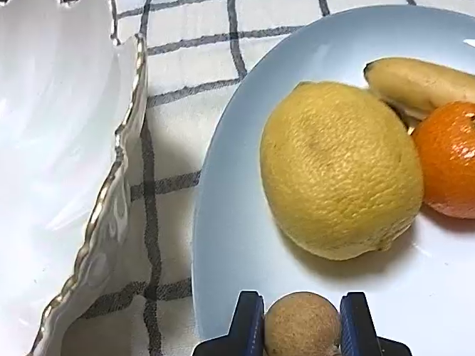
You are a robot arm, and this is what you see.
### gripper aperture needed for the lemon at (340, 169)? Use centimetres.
5.0

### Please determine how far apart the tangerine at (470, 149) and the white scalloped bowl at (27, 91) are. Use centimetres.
22.8

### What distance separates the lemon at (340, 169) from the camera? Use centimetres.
12.9

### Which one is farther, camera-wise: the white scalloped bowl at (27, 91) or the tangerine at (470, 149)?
white scalloped bowl

